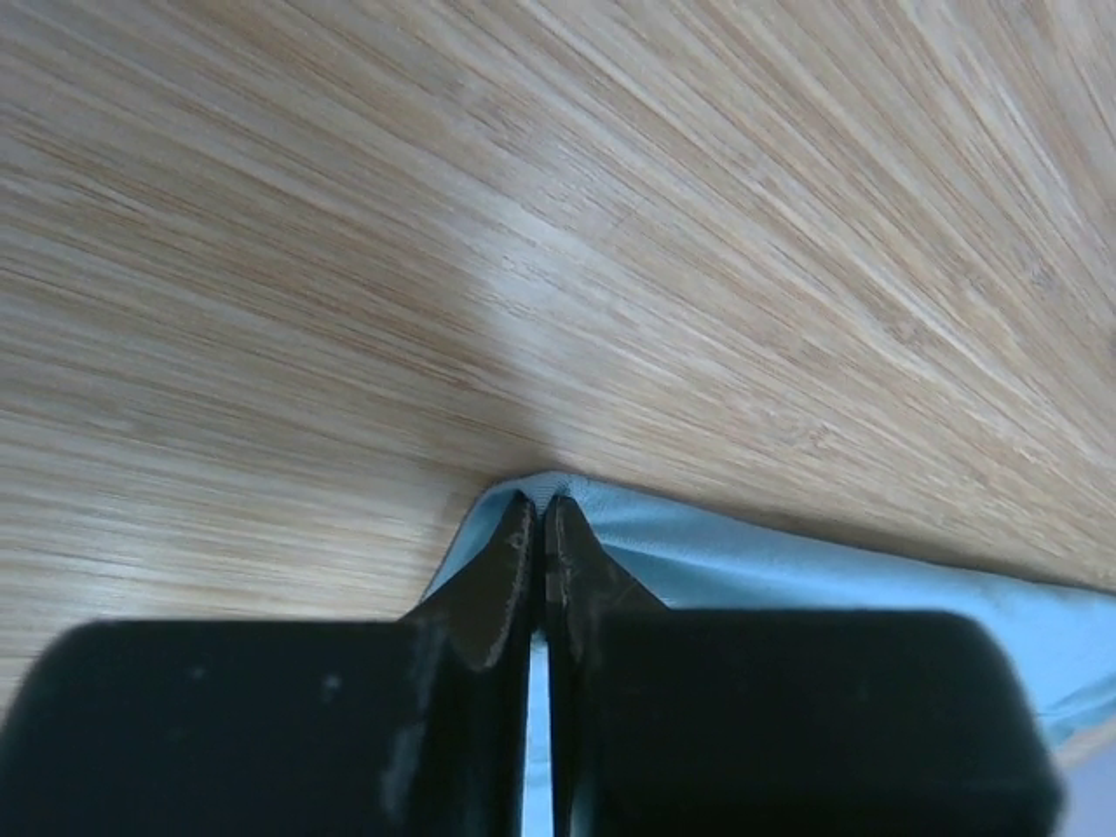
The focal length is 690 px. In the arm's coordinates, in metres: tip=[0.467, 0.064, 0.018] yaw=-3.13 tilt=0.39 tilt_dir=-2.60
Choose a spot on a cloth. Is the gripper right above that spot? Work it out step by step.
Cloth: pixel (700, 558)
Spot straight below the gripper: (539, 495)
Error right in the image ≈ 0.046 m
Error up in the image ≈ -0.039 m
Image right, in the arm's axes = (cos(yaw), sin(yaw)) = (cos(-3.13), sin(-3.13)) = (-1.000, -0.012)
Image up, in the arm's axes = (-sin(yaw), cos(yaw)) = (0.012, -1.000)
Move = error right × image right + error up × image up = 0.046 × (-1.000, -0.012) + (-0.039) × (0.012, -1.000) = (-0.046, 0.038) m
Target = tip + move = (0.467, 0.064) + (-0.046, 0.038) = (0.421, 0.102) m
Length of the move = √((-0.046)² + 0.038²) = 0.060 m
Lined up (within 0.02 m)? 0.060 ≥ 0.02, so no
